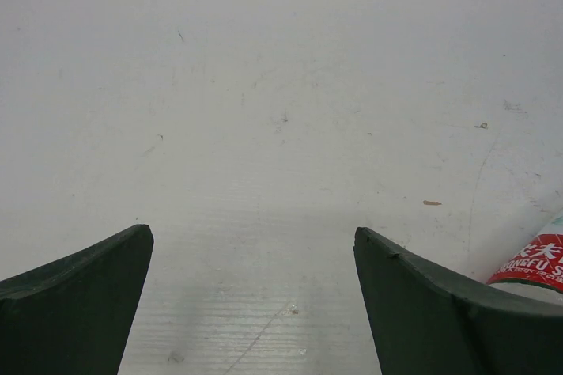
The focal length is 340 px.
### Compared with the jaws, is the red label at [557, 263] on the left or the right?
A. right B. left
A

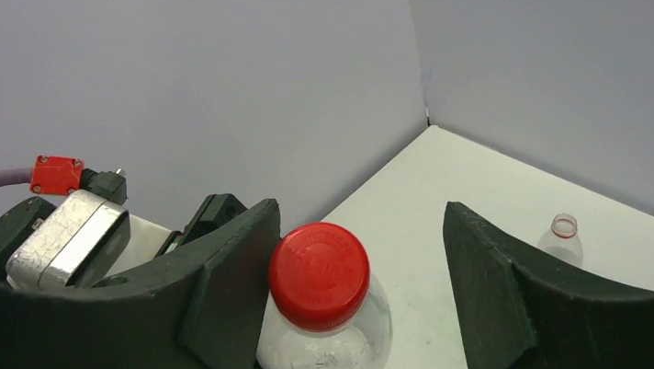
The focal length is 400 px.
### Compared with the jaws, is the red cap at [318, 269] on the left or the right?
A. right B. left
B

